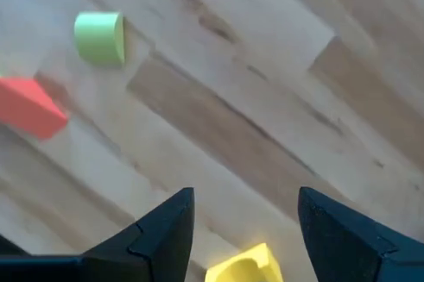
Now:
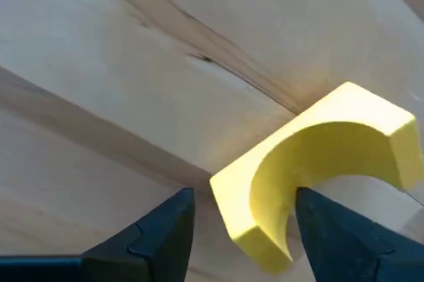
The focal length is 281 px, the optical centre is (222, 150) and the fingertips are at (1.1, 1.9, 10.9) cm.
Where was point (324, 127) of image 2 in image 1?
[248, 260]
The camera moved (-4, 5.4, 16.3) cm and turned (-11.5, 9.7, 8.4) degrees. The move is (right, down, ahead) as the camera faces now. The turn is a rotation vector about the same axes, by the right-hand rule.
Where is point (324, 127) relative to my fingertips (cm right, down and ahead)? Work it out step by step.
Same point in image 1: (248, 260)
Lens distortion: small
Corrected for the turn = (248, 260) rotated by (11.5, -9.7, -8.4) degrees = (211, 197)
Shift in x = 211 - 324 = -113 px
Pixels from centre = 211 - 222 = -11 px
Depth = (focal length × move right - pixels from centre × move ahead) / shift = (281 × (-4) - (-11) × 16.3) / (-113) = (-1124 - (-179.3)) / (-113) = -944.7 / (-113) = 8.4 cm
Right of the camera = (x - centre x) × depth / focal length = (324 - 222) × 8.4 / 281 = 3.0 cm
Down from the camera = (y - centre y) × depth / focal length = (127 - 150) × 8.4 / 281 = -0.7 cm
Offset = (right, down, depth) - fingertips = (3.0, -0.7, 8.4) - (1.1, 1.9, 10.9) = (1.9, -2.6, -2.5) cm
If I closed now, would that point be between the fingertips? no
